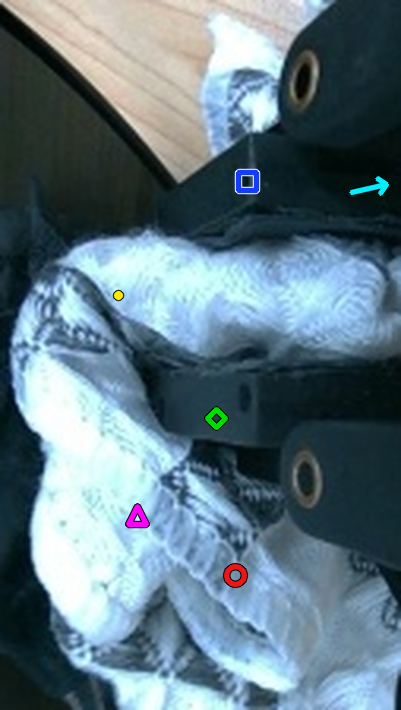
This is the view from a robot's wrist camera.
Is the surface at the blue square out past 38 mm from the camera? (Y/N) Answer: Y
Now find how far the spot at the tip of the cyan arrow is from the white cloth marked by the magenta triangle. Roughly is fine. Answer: 52 mm
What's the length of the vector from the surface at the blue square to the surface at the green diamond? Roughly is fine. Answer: 28 mm
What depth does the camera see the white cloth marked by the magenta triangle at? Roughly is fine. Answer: 89 mm
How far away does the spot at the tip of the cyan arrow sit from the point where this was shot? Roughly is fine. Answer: 83 mm
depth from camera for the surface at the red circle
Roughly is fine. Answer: 89 mm
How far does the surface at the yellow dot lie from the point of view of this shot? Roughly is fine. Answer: 95 mm
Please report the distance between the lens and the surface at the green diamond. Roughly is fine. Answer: 83 mm
